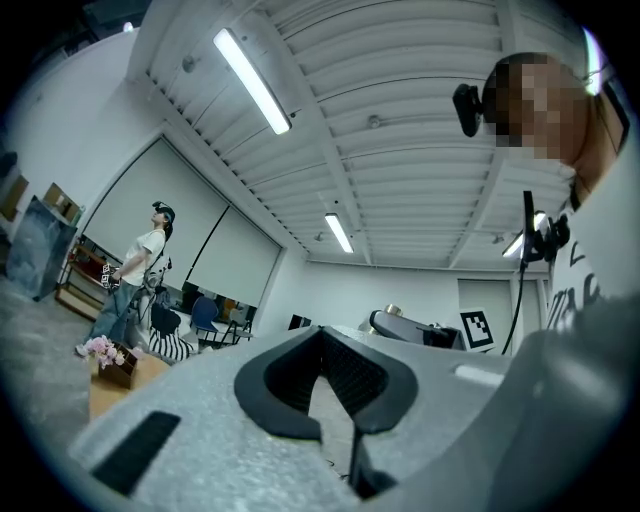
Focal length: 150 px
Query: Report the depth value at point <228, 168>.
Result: approximately 2.34 m
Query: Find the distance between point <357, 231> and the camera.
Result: approximately 2.81 m
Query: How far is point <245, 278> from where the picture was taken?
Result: approximately 3.15 m
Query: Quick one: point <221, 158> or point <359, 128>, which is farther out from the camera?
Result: point <221, 158>
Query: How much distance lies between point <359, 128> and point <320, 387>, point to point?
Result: approximately 3.75 m
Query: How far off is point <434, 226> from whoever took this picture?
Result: approximately 2.28 m
